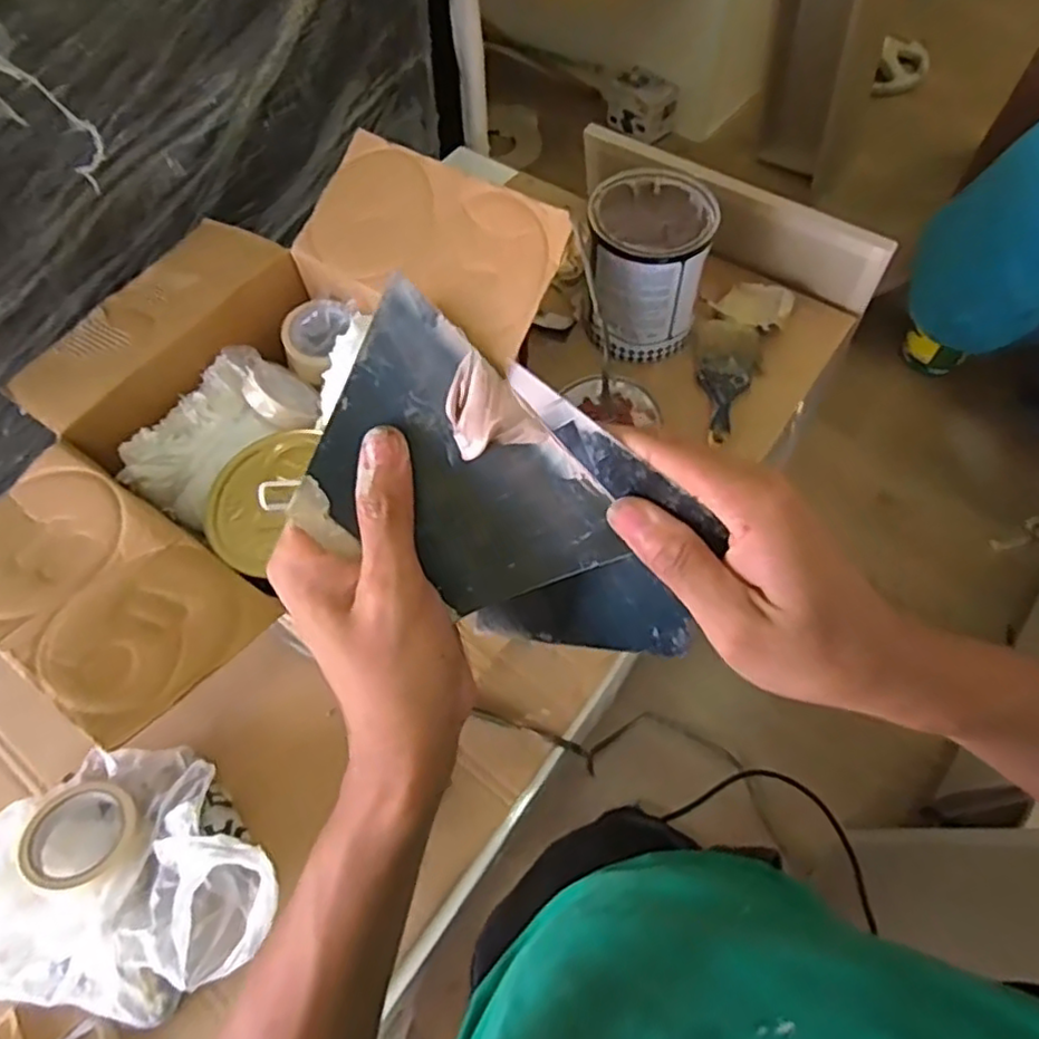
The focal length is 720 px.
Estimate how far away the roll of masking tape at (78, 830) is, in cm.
68.7
